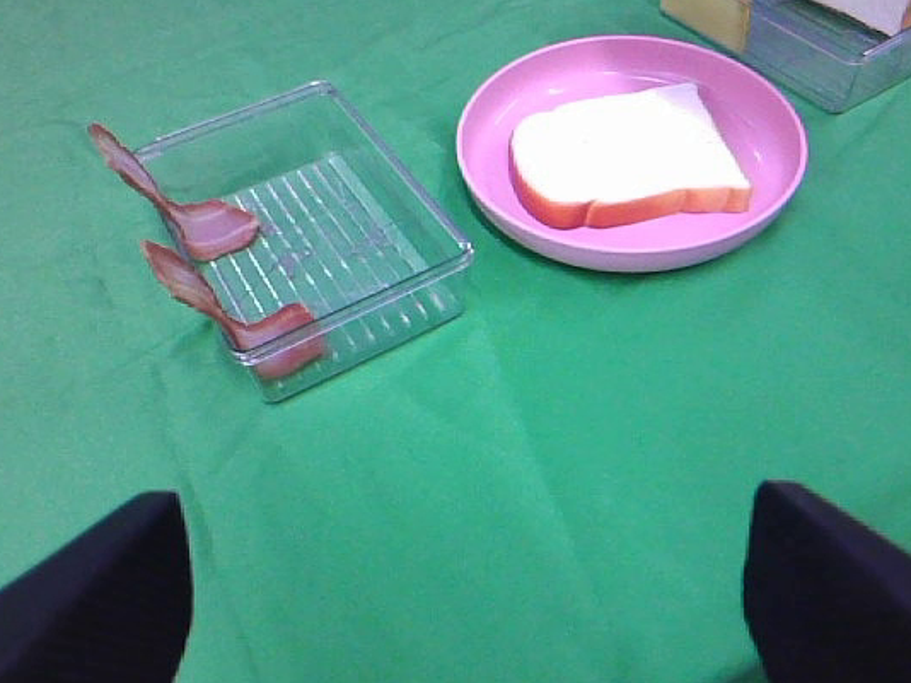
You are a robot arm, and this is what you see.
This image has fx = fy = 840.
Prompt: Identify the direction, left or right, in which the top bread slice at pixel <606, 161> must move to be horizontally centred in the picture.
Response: left

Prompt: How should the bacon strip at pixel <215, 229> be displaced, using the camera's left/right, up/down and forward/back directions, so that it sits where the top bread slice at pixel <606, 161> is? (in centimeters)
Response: right 23.7 centimeters; up 3.9 centimeters; back 1.3 centimeters

